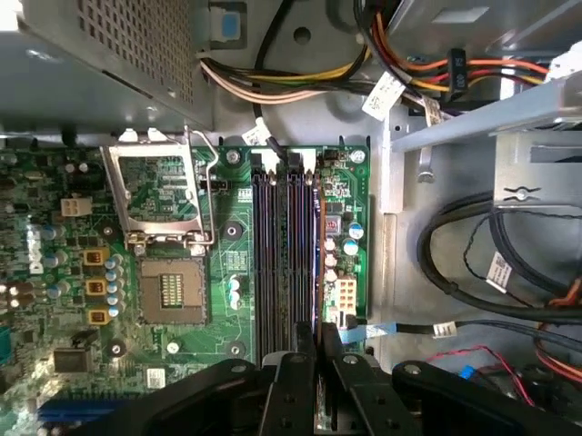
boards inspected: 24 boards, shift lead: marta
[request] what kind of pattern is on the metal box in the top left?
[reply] it's covered in a grid of small punched holes.
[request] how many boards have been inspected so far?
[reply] 24 boards
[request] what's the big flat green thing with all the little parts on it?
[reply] it's a computer motherboard.
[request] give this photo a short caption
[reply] gripper over an open computer's motherboard
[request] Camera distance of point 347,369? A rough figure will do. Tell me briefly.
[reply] Looking through the camera, point 347,369 is about 0.11 m away.
